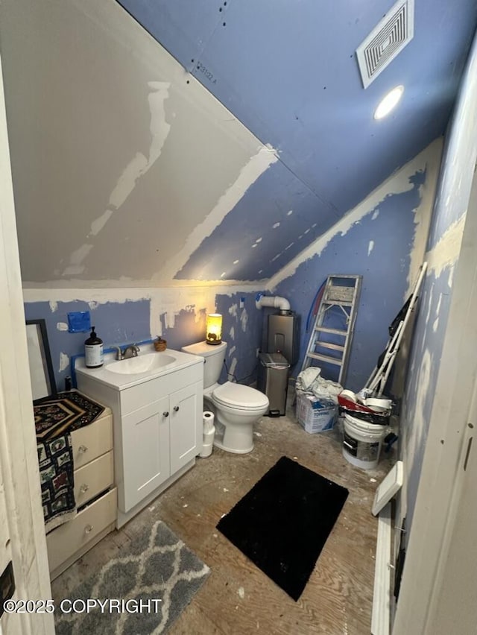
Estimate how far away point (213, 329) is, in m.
2.27
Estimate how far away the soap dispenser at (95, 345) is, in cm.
144.5
